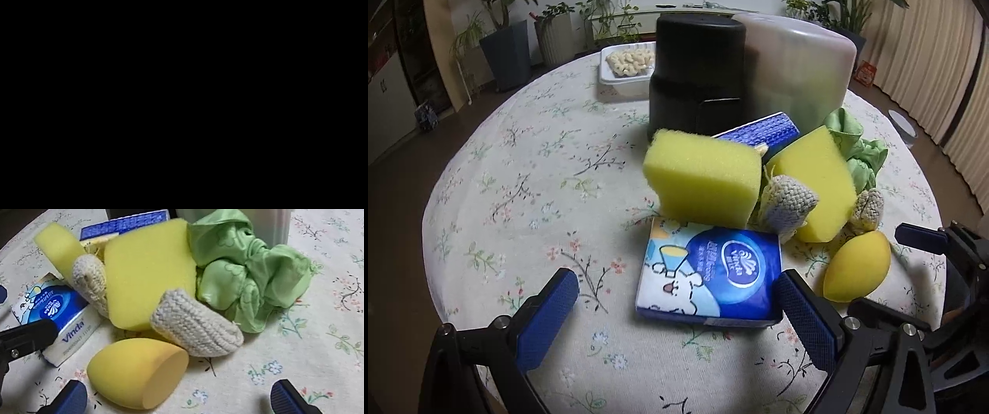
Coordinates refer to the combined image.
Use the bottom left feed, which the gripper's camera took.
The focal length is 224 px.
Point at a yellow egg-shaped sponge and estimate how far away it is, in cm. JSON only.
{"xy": [138, 373], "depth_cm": 10.0}
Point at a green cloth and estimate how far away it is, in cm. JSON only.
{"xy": [247, 273], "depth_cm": 12.5}
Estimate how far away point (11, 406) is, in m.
0.127
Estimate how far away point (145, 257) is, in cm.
13.7
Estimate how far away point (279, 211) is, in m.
0.147
